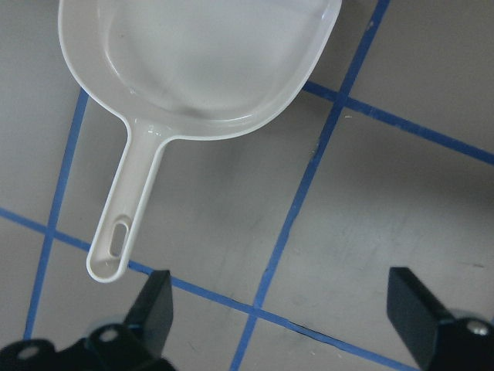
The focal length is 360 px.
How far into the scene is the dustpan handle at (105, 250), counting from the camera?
30.2 cm
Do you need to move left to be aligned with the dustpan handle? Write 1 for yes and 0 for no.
1
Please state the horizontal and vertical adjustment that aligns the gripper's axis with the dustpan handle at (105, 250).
13.8 cm to the left; 4.5 cm down
